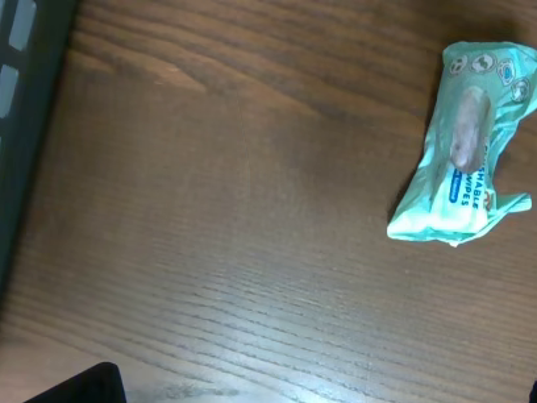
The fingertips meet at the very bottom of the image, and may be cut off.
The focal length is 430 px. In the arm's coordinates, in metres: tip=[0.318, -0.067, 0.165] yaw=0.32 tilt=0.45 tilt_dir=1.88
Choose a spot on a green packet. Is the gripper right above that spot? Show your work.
Green packet: at (500, 78)
Going straight down, the gripper lands at: (320, 289)
Offset right in the picture ≈ 0.093 m
Offset up in the picture ≈ 0.117 m
Picture right, in the arm's axes = (cos(yaw), sin(yaw)) = (cos(0.32), sin(0.32)) = (0.949, 0.315)
Picture up, in the arm's axes = (-sin(yaw), cos(yaw)) = (-0.315, 0.949)
Move = offset right · picture right + offset up · picture up = 0.093 · (0.949, 0.315) + 0.117 · (-0.315, 0.949) = (0.051, 0.140) m
Goal = tip + move = (0.318, -0.067) + (0.051, 0.140) = (0.369, 0.073) m
Length of the move = √(0.051² + 0.140²) = 0.149 m
Lined up (within 0.02 m)? 0.149 ≥ 0.02, so no
